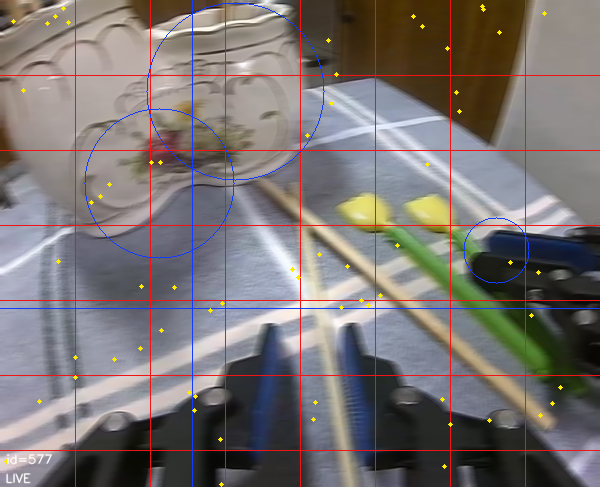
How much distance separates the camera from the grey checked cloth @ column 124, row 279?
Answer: The grey checked cloth @ column 124, row 279 sits about 0.151 metres away.
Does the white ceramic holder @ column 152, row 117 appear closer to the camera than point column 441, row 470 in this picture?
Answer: No
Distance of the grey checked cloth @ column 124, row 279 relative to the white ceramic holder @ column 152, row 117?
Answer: That's roughly 0.081 metres.
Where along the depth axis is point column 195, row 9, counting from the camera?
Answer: About 1.174 metres from the camera.
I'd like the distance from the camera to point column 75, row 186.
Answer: About 0.132 metres from the camera.
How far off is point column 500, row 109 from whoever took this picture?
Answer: Somewhere near 0.345 metres.
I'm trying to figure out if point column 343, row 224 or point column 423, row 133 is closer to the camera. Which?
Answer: Point column 343, row 224 is the nearer one.
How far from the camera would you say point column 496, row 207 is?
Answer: Depth: 0.175 metres.
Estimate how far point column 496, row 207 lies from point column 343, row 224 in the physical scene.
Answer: Close to 0.098 metres.
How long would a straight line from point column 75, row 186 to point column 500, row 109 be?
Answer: I get 0.449 metres.
